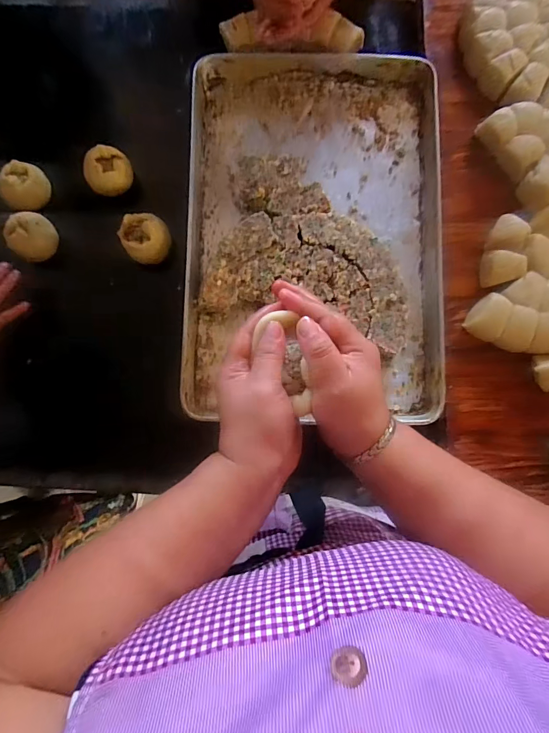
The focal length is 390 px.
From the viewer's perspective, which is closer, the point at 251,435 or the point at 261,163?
the point at 251,435

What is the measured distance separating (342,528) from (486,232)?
1.702 feet

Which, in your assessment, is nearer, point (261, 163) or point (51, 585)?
point (51, 585)

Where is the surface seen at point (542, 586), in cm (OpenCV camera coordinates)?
(18.3, 15.0, 26.9)

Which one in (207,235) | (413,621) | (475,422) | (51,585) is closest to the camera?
(413,621)

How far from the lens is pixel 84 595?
0.841 feet

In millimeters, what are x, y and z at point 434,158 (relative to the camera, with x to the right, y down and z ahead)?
(262, -340, 646)

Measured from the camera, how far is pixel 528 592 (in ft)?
0.877

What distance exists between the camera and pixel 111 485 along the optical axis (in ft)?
2.170

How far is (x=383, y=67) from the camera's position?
668 millimetres

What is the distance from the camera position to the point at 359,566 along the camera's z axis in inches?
10.66

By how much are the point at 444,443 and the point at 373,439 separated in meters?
0.360

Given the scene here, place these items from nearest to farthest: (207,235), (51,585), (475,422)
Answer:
(51,585) < (475,422) < (207,235)

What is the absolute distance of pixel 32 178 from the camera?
0.648m

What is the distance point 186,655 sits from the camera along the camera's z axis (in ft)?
0.668

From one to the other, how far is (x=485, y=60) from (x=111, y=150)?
626 millimetres

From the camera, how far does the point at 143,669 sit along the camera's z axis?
0.202 meters

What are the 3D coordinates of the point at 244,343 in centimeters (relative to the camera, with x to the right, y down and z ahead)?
(-2.5, -1.9, 32.9)

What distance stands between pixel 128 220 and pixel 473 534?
2.060 ft

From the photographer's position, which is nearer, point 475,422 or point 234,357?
point 234,357

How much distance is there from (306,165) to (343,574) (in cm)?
65.2

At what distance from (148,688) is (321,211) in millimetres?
612

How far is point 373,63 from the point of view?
2.189 feet
